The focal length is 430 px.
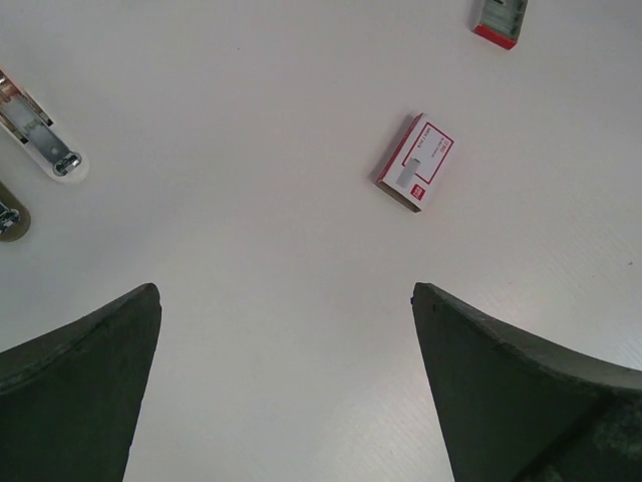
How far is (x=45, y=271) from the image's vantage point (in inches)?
10.47

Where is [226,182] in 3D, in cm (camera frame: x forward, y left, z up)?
(30.5, 6.8, 4.2)

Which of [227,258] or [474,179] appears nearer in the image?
[227,258]

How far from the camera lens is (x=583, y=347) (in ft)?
1.17

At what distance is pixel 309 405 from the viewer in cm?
29.4

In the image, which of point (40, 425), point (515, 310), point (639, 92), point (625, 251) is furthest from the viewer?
point (639, 92)

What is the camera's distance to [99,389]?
0.10 metres

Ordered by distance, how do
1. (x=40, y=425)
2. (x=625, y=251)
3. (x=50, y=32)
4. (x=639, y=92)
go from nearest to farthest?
(x=40, y=425), (x=50, y=32), (x=625, y=251), (x=639, y=92)

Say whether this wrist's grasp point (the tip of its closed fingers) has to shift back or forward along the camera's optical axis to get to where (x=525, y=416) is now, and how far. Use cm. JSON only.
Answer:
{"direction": "back", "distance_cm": 6.7}

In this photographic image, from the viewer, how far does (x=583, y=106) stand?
1.299 feet

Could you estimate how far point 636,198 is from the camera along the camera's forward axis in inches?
15.50

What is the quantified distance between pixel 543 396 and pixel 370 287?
243 millimetres

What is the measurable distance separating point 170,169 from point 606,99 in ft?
1.26

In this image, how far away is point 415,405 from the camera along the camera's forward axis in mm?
313

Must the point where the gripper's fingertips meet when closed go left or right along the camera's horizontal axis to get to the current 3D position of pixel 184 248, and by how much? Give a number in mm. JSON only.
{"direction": "left", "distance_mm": 82}

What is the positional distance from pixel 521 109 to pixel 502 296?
0.16m

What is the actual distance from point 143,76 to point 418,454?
33.2 cm

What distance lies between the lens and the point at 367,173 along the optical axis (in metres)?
0.33

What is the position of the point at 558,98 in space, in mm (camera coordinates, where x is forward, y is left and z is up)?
(390, -206, 124)

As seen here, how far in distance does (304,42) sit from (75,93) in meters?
0.17

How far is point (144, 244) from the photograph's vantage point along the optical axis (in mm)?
284

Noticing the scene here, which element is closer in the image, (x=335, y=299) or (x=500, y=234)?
(x=335, y=299)

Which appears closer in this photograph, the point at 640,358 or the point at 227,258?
the point at 227,258

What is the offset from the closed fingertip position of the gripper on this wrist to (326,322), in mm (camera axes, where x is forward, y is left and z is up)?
(157, -15, -39)

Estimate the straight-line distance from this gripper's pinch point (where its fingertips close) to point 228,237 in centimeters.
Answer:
16.1

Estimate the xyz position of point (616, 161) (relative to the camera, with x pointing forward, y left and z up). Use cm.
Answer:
(39.5, -25.8, 7.0)

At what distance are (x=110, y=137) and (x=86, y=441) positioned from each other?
24.8 centimetres
